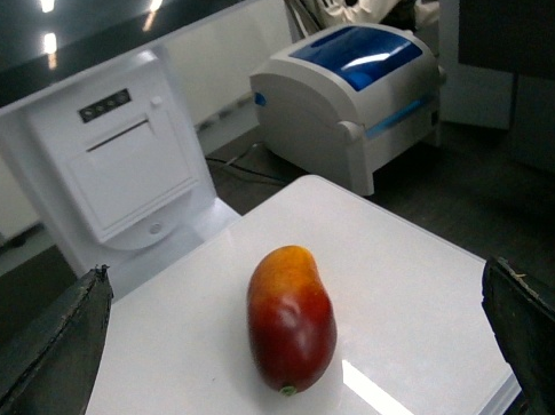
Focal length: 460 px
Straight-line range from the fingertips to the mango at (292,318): 0.225 metres.
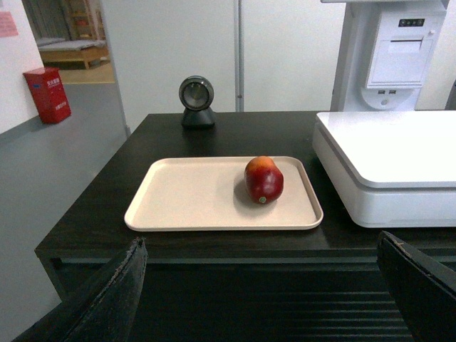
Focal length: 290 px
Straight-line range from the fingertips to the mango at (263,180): 0.348 metres.
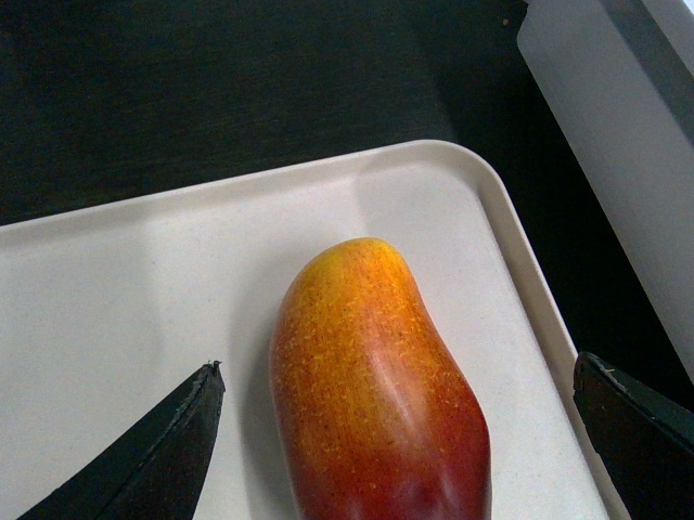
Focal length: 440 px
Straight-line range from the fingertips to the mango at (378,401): 0.023 metres.
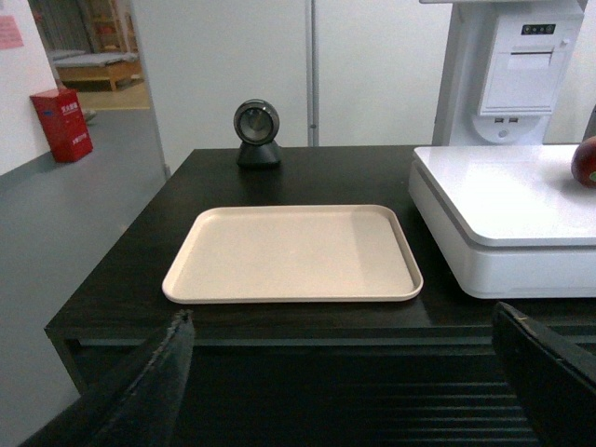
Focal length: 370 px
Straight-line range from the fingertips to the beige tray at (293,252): 0.406 metres.
